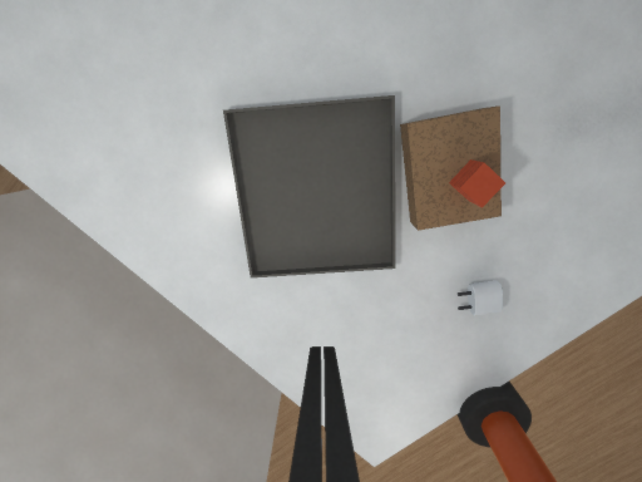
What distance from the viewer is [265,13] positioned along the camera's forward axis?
1.003 feet

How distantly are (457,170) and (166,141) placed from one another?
0.299 meters

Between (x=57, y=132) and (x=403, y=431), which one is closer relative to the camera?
(x=57, y=132)

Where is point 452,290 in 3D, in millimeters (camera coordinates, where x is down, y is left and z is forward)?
(60, -159, 396)

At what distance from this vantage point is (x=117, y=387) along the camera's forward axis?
22.70 inches

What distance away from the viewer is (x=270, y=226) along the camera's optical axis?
370 millimetres

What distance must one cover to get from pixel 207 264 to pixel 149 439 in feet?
1.272

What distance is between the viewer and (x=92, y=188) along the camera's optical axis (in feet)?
1.190

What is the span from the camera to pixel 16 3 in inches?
12.05

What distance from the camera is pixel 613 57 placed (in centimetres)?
31.3

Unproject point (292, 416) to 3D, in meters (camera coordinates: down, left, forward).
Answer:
(0.842, 0.136, 1.569)

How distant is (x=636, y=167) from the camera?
13.61 inches

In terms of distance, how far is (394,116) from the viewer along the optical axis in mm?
319

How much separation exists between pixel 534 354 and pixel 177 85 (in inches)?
20.81

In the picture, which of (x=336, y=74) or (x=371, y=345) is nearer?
(x=336, y=74)

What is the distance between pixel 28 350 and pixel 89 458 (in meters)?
0.193

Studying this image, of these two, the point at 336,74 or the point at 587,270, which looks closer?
the point at 336,74
